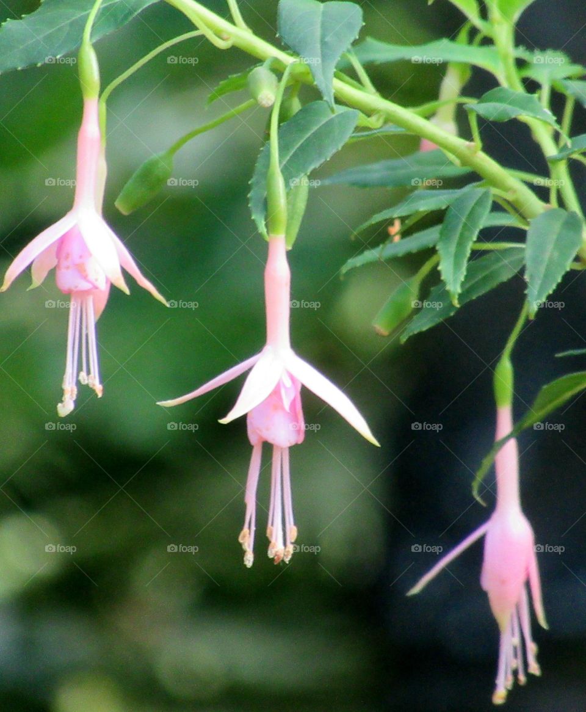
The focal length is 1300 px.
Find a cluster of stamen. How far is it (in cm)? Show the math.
Position in the image: (274, 508)
Opposite edges: (273, 446), (274, 562)
Span in pixels = sqrt((274 - 273)**2 + (562 - 446)**2) = 116 px
Real span ~ 1.9 cm
Depth = focal length * real span / span in pixels = 1300 * 1.9 / 116 = 21.3 cm
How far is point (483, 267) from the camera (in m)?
0.243
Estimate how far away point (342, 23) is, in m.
0.193
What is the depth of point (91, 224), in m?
0.203
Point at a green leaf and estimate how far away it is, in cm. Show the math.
Position in the image: (428, 54)
Opposite edges: (354, 50), (497, 57)
Span in pixels = sqrt((497 - 354)**2 + (57 - 50)**2) = 143 px
Real span ~ 2.9 cm
Depth = focal length * real span / span in pixels = 1300 * 2.9 / 143 = 26.4 cm
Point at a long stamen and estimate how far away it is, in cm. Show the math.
Position in the image: (251, 505)
Opposite edges: (246, 565), (259, 442)
Span in pixels = sqrt((259 - 246)**2 + (565 - 442)**2) = 124 px
Real span ~ 2.0 cm
Depth = focal length * real span / span in pixels = 1300 * 2.0 / 124 = 21.0 cm
